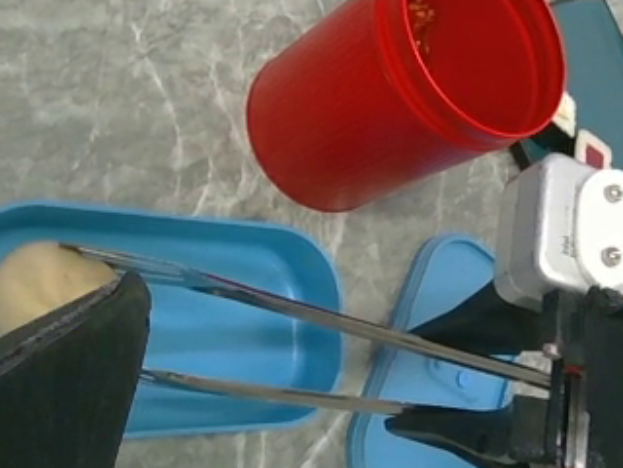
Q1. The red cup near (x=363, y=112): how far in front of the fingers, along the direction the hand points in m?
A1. 0.190

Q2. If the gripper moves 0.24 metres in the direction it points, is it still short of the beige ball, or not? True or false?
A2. false

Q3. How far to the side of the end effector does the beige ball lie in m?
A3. 0.146 left

